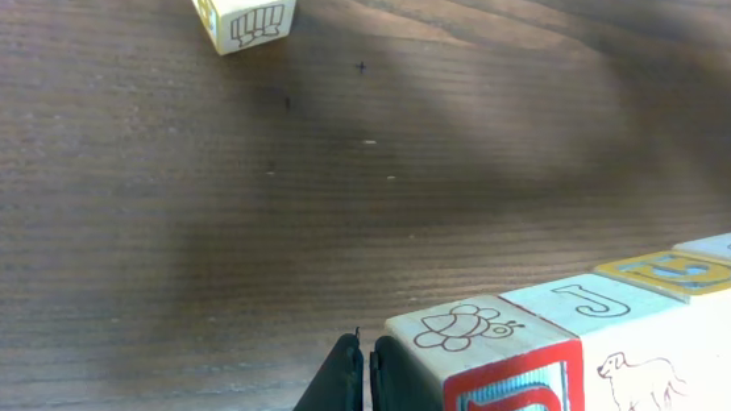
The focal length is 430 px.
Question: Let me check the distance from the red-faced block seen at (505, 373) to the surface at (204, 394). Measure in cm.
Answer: About 11.1 cm, straight-line.

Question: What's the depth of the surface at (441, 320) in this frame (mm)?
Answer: The camera is 97 mm from the surface at (441, 320).

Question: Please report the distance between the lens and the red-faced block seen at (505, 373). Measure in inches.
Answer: Looks like 3.1 in.

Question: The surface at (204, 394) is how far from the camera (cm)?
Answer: It's 14.6 cm away.

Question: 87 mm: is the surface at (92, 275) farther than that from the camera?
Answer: yes

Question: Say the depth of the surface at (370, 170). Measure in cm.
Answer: Approximately 18.2 cm.

